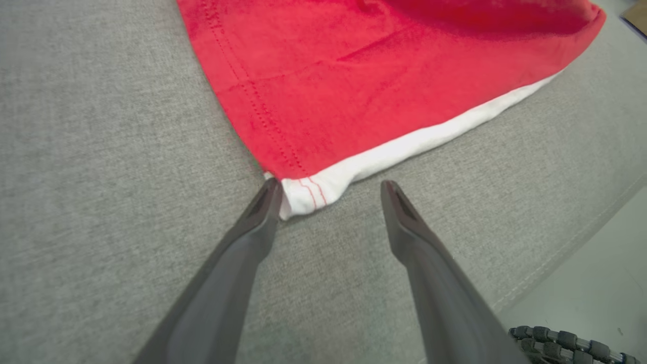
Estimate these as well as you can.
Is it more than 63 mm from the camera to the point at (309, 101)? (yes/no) yes
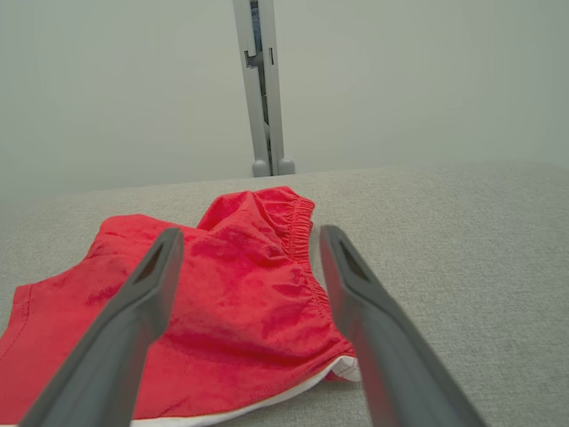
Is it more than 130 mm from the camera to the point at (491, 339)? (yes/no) yes
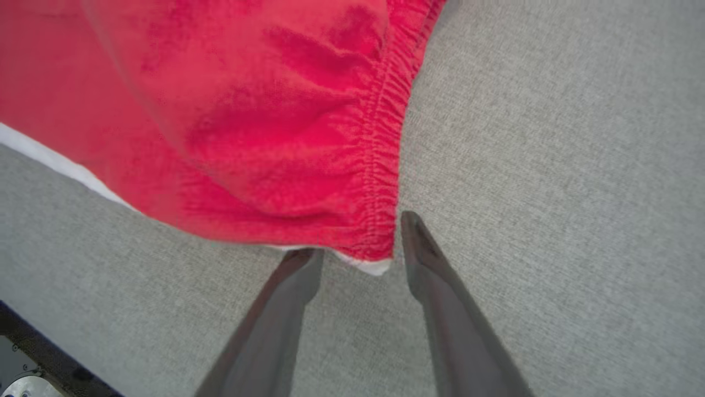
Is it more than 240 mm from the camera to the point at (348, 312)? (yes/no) no
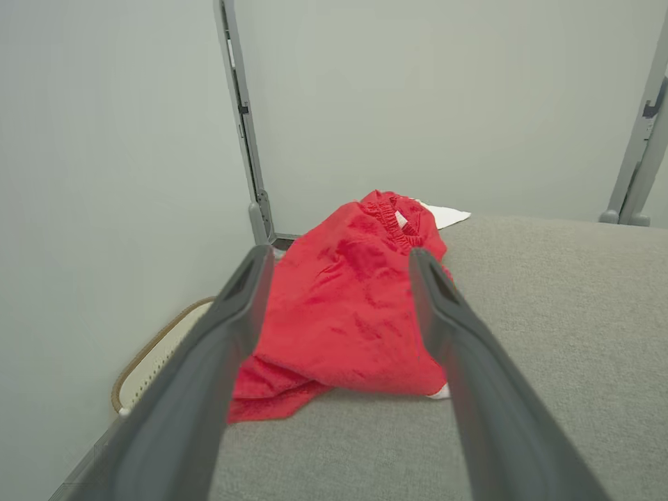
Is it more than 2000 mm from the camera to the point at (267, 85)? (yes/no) no
